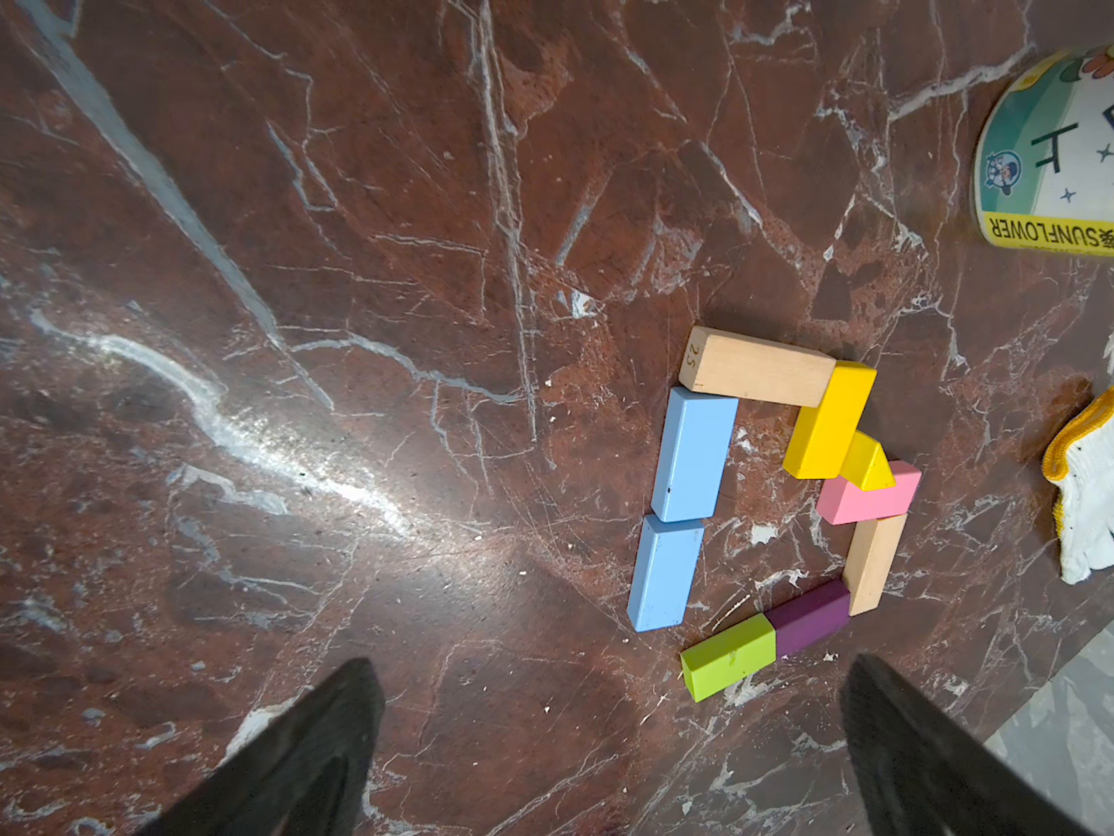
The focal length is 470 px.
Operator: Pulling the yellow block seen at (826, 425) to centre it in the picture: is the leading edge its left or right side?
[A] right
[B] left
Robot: B
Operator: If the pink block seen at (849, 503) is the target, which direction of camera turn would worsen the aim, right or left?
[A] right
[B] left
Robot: B
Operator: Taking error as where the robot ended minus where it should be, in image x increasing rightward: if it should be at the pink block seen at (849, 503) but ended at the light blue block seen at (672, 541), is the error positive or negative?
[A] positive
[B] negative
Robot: B
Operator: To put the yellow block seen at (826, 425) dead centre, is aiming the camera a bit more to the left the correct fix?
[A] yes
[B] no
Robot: B
